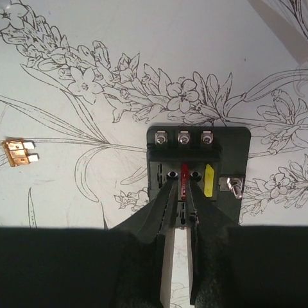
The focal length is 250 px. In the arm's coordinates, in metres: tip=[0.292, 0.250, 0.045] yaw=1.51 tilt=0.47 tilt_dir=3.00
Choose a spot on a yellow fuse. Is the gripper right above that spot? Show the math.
Yellow fuse: pixel (208, 181)
Spot straight below the gripper: (175, 174)
Offset right in the picture ≈ 0.021 m
Offset up in the picture ≈ -0.007 m
Picture right, in the arm's axes = (cos(yaw), sin(yaw)) = (cos(1.51), sin(1.51)) = (0.061, 0.998)
Picture up, in the arm's axes = (-sin(yaw), cos(yaw)) = (-0.998, 0.061)
Move = offset right × picture right + offset up × picture up = 0.021 × (0.061, 0.998) + (-0.007) × (-0.998, 0.061) = (0.008, 0.021) m
Target = tip + move = (0.292, 0.250) + (0.008, 0.021) = (0.300, 0.271) m
Distance to move = √(0.008² + 0.021²) = 0.022 m
Lined up (within 0.02 m)? 0.022 ≥ 0.02, so no
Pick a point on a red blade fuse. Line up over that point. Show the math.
Red blade fuse: pixel (184, 172)
Spot straight below the gripper: (175, 174)
Offset right in the picture ≈ 0.006 m
Offset up in the picture ≈ 0.001 m
Picture right, in the arm's axes = (cos(yaw), sin(yaw)) = (cos(1.51), sin(1.51)) = (0.061, 0.998)
Picture up, in the arm's axes = (-sin(yaw), cos(yaw)) = (-0.998, 0.061)
Move = offset right × picture right + offset up × picture up = 0.006 × (0.061, 0.998) + 0.001 × (-0.998, 0.061) = (-0.001, 0.006) m
Target = tip + move = (0.292, 0.250) + (-0.001, 0.006) = (0.291, 0.256) m
Distance to move = √((-0.001)² + 0.006²) = 0.006 m
Already lined up (within 0.02 m)? 0.006 < 0.02, so yes
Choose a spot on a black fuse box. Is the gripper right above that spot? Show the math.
Black fuse box: pixel (234, 144)
Spot straight below the gripper: (175, 174)
Offset right in the picture ≈ 0.041 m
Offset up in the picture ≈ 0.013 m
Picture right, in the arm's axes = (cos(yaw), sin(yaw)) = (cos(1.51), sin(1.51)) = (0.061, 0.998)
Picture up, in the arm's axes = (-sin(yaw), cos(yaw)) = (-0.998, 0.061)
Move = offset right × picture right + offset up × picture up = 0.041 × (0.061, 0.998) + 0.013 × (-0.998, 0.061) = (-0.010, 0.042) m
Target = tip + move = (0.292, 0.250) + (-0.010, 0.042) = (0.282, 0.292) m
Distance to move = √((-0.010)² + 0.042²) = 0.043 m
Lined up (within 0.02 m)? 0.043 ≥ 0.02, so no
